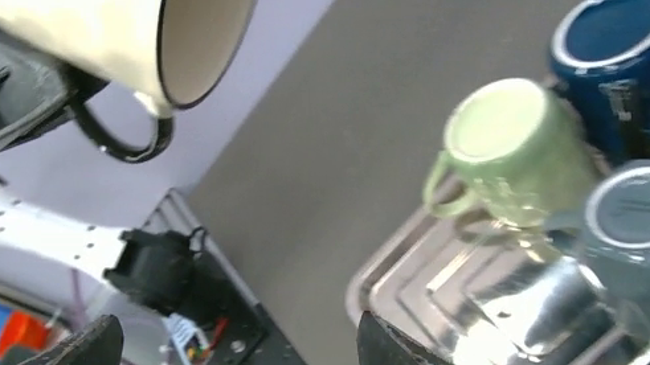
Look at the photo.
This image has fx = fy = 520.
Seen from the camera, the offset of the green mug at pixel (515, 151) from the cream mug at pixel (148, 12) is 211mm to the right, 3mm down and 193mm forward.
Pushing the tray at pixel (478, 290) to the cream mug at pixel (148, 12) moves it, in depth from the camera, closer
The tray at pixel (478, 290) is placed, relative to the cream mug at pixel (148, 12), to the right in this shot.
